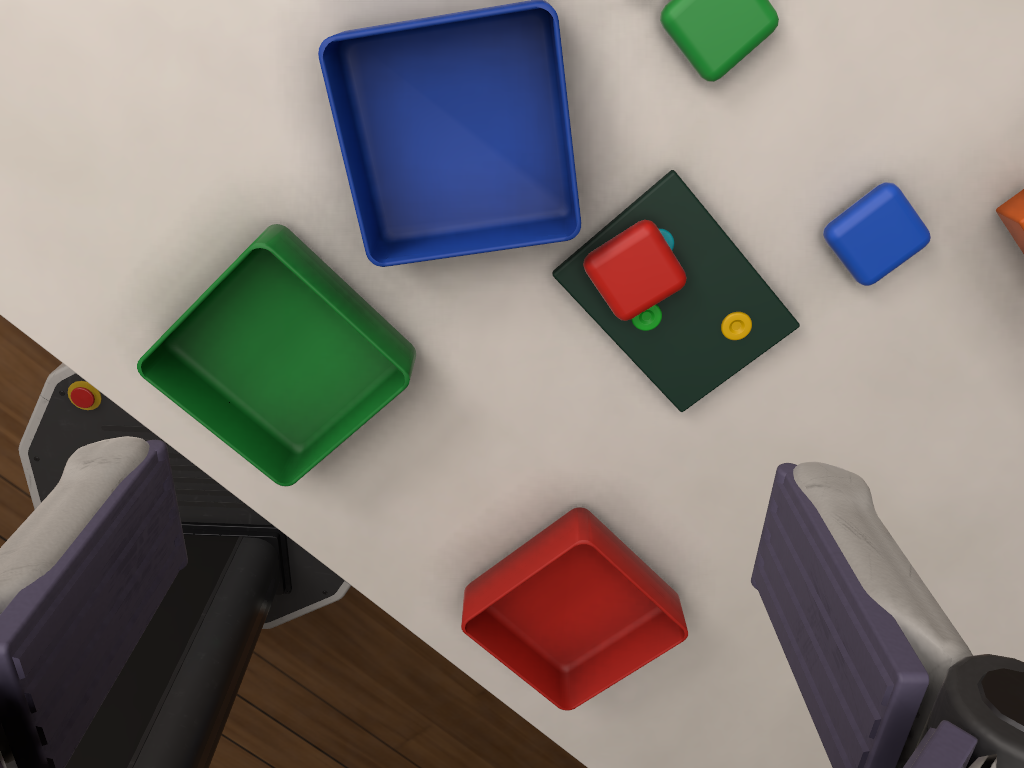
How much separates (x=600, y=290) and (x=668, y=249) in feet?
0.161

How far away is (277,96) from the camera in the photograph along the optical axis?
19.15 inches

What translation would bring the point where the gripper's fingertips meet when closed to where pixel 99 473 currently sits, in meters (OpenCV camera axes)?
(-0.053, -0.008, -0.018)

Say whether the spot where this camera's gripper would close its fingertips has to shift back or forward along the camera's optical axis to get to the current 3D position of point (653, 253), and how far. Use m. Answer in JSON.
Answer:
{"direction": "forward", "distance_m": 0.365}

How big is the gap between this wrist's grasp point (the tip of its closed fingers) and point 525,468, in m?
0.476

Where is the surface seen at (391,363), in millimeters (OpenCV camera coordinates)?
(-84, -14, 565)

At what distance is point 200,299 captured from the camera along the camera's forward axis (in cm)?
49.9

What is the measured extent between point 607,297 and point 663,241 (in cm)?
4.9

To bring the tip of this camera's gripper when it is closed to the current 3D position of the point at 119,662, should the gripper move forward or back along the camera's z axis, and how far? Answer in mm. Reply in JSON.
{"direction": "back", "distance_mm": 20}

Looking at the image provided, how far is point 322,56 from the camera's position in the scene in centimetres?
43.4

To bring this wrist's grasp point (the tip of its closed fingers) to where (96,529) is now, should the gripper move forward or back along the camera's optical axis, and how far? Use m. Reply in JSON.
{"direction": "back", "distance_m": 0.027}

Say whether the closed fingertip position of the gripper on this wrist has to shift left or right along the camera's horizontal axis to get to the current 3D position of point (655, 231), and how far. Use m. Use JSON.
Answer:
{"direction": "right", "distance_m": 0.094}

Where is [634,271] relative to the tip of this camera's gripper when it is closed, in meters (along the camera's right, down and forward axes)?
(0.083, -0.091, 0.370)

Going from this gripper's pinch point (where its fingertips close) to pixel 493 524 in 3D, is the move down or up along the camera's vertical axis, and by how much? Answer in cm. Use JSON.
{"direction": "down", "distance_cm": 8.9}

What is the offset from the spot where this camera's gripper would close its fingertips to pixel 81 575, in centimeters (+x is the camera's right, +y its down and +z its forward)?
(-4.8, 0.3, -3.2)

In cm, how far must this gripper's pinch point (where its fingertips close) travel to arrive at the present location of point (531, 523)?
50.5

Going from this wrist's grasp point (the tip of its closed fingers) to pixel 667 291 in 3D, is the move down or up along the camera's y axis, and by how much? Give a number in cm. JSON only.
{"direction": "up", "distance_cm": 7.9}

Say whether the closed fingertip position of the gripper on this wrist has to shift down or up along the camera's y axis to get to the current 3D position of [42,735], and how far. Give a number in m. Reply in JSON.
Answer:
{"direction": "down", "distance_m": 0.021}

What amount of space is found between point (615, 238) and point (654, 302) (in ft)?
0.159

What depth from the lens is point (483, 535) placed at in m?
0.637
